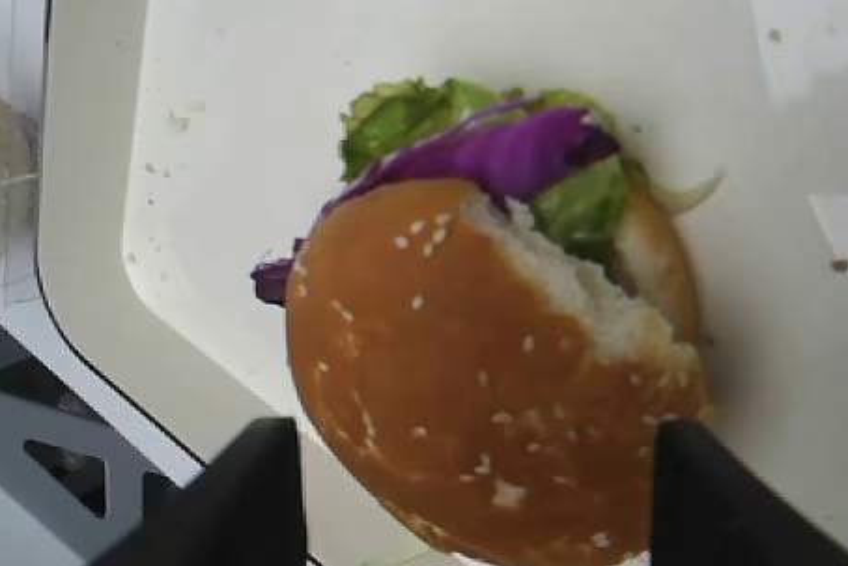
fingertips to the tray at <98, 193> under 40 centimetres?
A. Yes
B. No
A.
